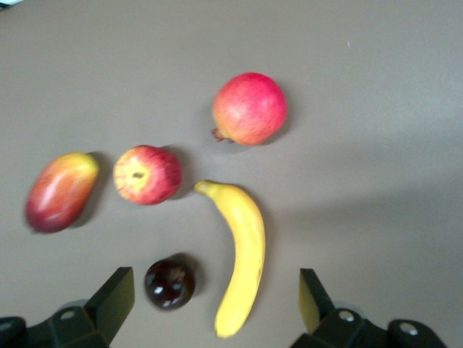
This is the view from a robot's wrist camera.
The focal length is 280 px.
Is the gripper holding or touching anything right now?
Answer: No, the gripper's fingers are open and not holding anything.
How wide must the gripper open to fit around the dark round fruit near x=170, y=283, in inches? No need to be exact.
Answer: That'd be about 2 inches.
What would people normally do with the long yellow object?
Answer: People normally peel it and eat it.
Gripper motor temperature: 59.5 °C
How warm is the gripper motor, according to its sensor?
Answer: 59.5 °C
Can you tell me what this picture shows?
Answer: Several pieces of fruit, including a banana, are spread out on a plain grey surface, with two dark gripper fingers reaching in from the bottom edge.
